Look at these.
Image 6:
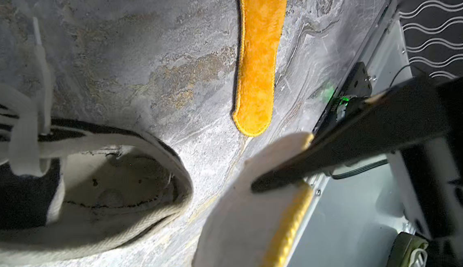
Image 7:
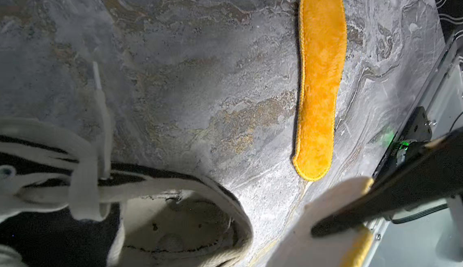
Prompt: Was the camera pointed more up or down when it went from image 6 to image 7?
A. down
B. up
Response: B

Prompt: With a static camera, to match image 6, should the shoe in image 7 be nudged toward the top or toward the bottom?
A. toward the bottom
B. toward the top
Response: B

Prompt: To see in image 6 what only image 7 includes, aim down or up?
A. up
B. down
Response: A

